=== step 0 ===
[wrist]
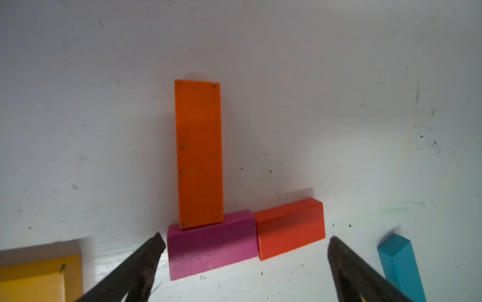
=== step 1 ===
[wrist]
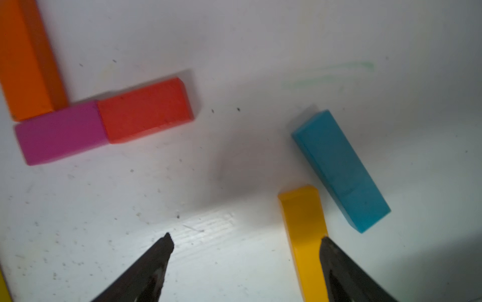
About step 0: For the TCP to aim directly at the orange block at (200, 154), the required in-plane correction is 28 mm left and 35 mm up.
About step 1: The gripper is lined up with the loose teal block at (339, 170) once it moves 73 mm right and 19 mm up.
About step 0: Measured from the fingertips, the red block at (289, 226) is 53 mm away.
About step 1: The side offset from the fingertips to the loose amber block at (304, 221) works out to 48 mm right.
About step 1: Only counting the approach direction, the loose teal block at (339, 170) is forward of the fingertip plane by 44 mm.
